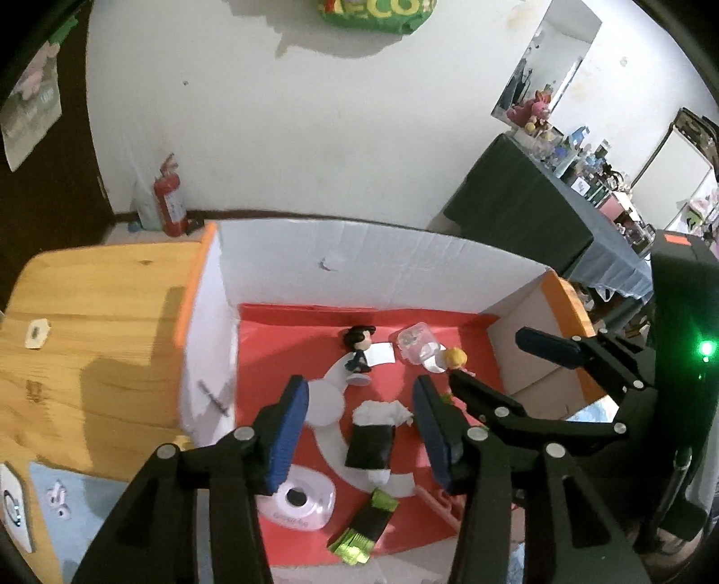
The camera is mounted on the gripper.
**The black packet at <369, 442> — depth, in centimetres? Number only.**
18.0

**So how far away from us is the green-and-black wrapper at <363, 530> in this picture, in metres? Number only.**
0.145

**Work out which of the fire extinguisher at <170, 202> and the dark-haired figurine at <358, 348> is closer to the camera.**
dark-haired figurine

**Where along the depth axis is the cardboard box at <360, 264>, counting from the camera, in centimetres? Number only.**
19.1

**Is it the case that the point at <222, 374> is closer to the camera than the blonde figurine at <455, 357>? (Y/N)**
Y.

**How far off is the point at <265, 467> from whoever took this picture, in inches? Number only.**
2.6

